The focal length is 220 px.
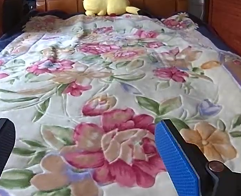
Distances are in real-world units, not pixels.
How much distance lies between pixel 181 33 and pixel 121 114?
3.328ft

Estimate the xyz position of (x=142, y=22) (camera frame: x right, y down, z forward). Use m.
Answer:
(0.164, -0.523, 1.492)

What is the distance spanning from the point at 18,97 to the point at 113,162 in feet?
0.838

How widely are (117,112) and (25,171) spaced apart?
20.4 cm

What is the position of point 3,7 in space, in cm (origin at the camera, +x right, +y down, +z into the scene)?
(-80.8, -61.8, 129.3)

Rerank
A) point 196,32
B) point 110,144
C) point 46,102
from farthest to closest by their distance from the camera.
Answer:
point 196,32
point 46,102
point 110,144

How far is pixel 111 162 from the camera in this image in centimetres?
29.8

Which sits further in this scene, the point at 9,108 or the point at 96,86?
the point at 96,86

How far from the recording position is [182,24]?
1534 mm

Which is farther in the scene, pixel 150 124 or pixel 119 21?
pixel 119 21

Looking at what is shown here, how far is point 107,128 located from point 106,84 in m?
0.166

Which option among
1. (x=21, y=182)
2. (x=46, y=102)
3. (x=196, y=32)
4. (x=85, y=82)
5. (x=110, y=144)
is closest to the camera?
(x=21, y=182)

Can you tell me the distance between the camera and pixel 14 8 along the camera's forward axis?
1473 millimetres

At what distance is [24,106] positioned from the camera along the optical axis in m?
0.402

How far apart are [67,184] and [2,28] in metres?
1.448

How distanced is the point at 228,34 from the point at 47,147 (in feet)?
4.105

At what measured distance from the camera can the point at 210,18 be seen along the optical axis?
148.7cm

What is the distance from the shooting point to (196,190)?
75mm

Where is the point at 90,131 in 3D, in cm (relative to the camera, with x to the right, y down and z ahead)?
(-4.6, 5.5, 35.4)

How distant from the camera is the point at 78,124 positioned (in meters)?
0.367

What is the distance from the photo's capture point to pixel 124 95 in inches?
18.61

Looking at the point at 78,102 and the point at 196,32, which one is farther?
the point at 196,32

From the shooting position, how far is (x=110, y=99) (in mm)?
448
